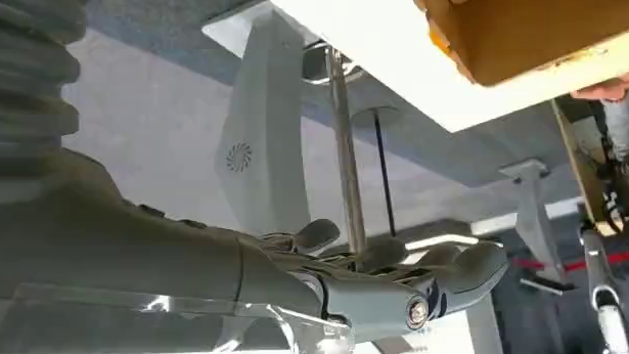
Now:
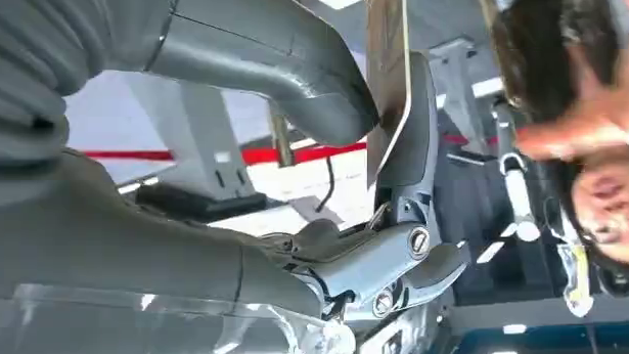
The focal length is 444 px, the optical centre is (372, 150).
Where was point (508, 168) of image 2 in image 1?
[602, 303]
